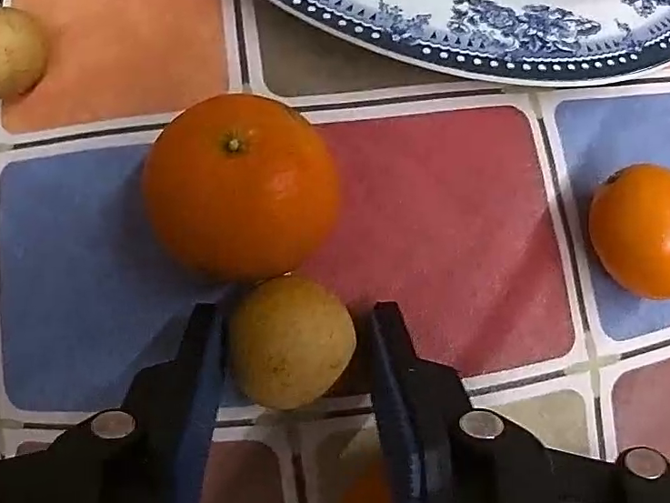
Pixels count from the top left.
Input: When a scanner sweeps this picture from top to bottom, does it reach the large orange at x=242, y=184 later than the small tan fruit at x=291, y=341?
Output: no
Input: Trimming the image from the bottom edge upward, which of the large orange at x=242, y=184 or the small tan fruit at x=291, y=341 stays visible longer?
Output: the large orange
